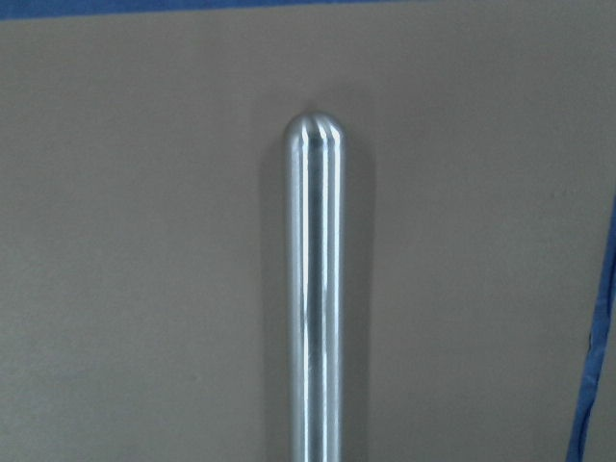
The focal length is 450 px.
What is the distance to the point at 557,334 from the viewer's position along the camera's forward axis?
0.728 feet

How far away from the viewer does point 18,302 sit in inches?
7.77

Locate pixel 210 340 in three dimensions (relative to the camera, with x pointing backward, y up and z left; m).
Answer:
(-0.210, -0.050, 0.046)

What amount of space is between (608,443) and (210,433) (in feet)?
0.716

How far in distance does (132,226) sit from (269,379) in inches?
3.82

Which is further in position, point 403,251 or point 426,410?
point 426,410

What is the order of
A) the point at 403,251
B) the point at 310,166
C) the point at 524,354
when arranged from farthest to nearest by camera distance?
the point at 524,354, the point at 403,251, the point at 310,166

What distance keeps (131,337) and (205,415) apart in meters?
0.055

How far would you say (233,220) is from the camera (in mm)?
192

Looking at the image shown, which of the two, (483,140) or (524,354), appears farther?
(524,354)

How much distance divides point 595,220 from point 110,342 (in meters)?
0.229

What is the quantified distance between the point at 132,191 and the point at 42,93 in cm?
4.8

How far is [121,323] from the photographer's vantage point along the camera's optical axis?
8.03 inches

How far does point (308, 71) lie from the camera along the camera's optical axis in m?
0.175

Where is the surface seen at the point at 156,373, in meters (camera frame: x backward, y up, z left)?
(-0.214, -0.067, 0.073)

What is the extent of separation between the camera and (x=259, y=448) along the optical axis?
0.232 metres

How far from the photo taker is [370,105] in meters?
0.181

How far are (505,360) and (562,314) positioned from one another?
0.035m

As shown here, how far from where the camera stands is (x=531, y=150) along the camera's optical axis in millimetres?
191

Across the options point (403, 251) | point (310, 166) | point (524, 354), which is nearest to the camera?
point (310, 166)

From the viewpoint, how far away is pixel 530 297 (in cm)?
21.4

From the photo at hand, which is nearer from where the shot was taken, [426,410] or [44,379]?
[44,379]

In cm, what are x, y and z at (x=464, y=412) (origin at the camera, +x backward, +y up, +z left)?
(-23.3, -9.3, -8.1)
